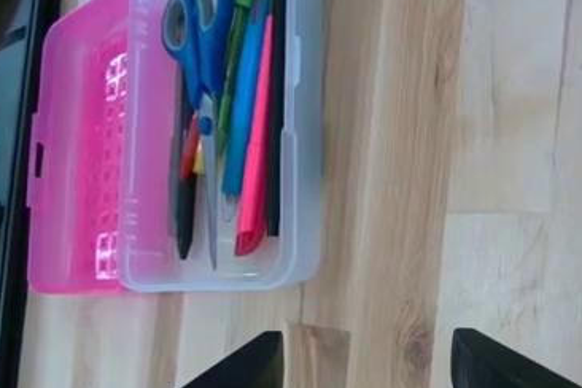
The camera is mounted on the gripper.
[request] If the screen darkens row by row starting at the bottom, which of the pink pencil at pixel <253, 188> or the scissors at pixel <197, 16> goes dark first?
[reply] the pink pencil
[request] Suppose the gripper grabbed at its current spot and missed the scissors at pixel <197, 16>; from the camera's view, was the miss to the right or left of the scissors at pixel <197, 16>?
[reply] right
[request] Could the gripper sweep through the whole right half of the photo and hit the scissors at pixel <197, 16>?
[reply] no
